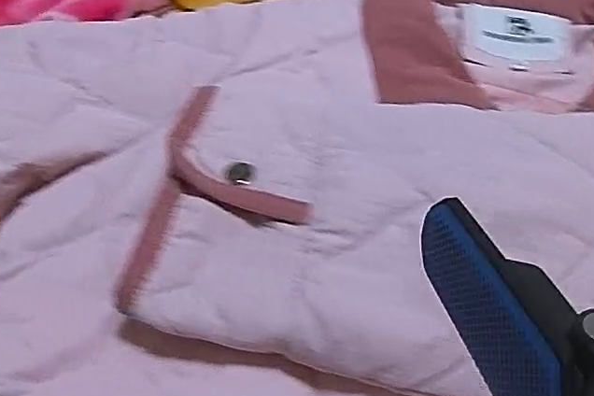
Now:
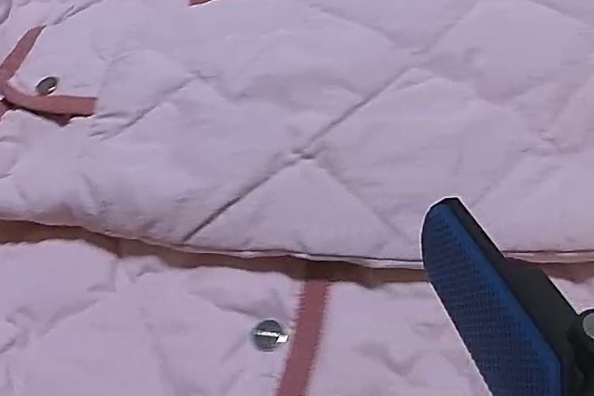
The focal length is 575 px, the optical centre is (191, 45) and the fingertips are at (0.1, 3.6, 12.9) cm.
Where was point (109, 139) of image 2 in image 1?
[331, 261]
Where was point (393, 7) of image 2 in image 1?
out of view
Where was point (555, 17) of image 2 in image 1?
out of view
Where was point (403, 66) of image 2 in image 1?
out of view
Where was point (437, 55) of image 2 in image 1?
out of view
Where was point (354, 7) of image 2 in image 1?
[566, 144]
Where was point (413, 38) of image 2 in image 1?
out of view
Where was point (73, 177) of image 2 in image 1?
[294, 306]
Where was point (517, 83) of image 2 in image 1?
out of view
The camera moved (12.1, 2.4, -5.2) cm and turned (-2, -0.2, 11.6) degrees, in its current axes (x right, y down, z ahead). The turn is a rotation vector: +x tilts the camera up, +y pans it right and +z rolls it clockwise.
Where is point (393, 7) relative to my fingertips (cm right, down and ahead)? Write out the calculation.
In image 1: out of view, so can't triangulate
Depth by eye ≈ 30.5 cm
Right of the camera ≈ 11.2 cm
Down from the camera ≈ -2.1 cm
Offset = (right, down, depth) − fingertips = (11.2, -2.1, 30.5) − (0.1, 3.6, 12.9) = (11.1, -5.7, 17.6) cm
Between the fingers? no
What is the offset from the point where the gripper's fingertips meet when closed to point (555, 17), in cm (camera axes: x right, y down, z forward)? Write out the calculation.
In image 1: out of view, so can't triangulate
Depth by eye ≈ 26.4 cm
Right of the camera ≈ 19.6 cm
Down from the camera ≈ -1.5 cm
Offset = (right, down, depth) − fingertips = (19.6, -1.5, 26.4) − (0.1, 3.6, 12.9) = (19.5, -5.1, 13.5) cm
Between the fingers? no
